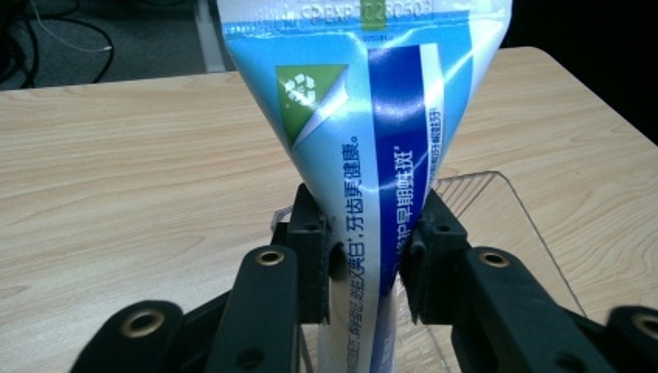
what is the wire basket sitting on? a wooden table
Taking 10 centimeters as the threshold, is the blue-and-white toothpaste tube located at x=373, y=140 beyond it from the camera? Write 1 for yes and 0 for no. 0
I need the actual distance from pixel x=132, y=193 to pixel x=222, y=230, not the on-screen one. ~7.1 centimeters
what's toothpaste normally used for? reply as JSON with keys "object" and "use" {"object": "toothpaste", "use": "cleaning teeth"}
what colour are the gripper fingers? The gripper fingers are black.
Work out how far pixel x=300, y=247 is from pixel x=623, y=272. approx 33.3 centimeters
